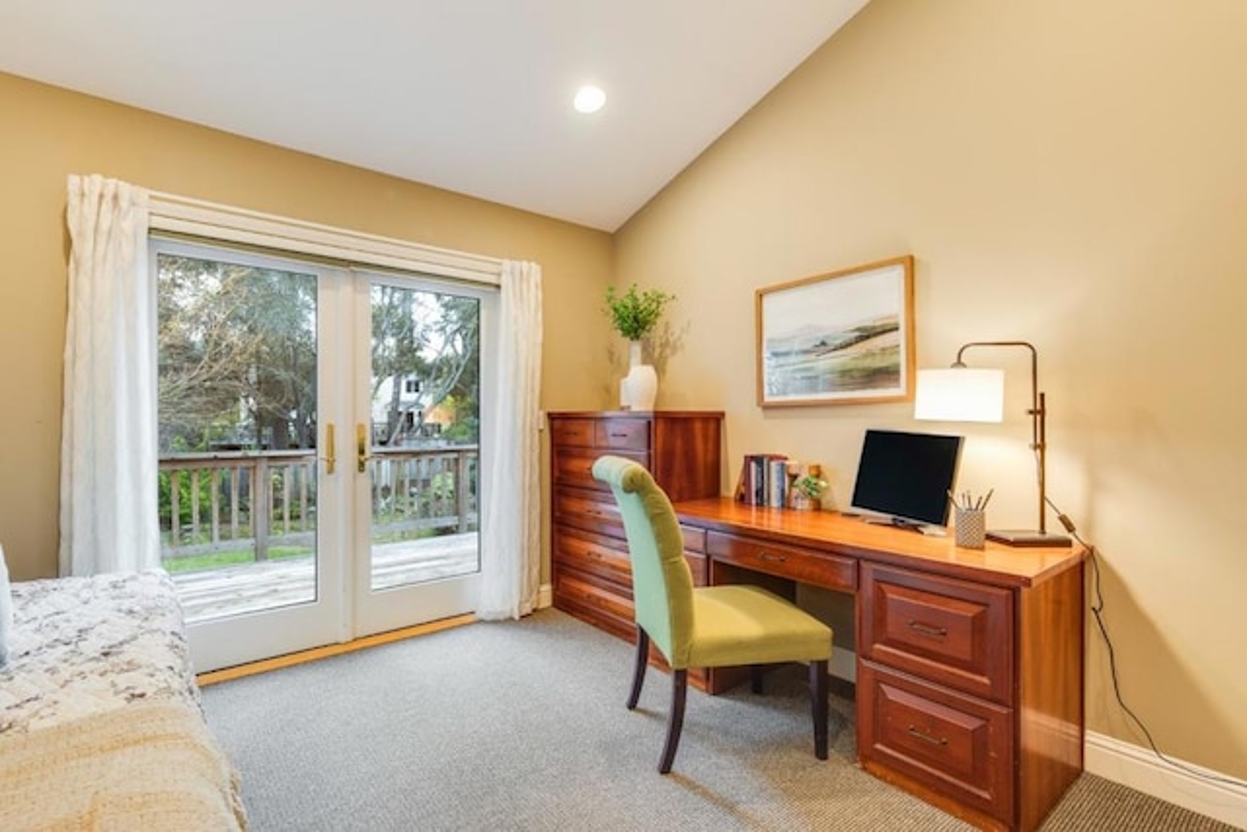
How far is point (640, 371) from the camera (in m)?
3.30
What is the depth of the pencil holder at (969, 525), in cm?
193.8
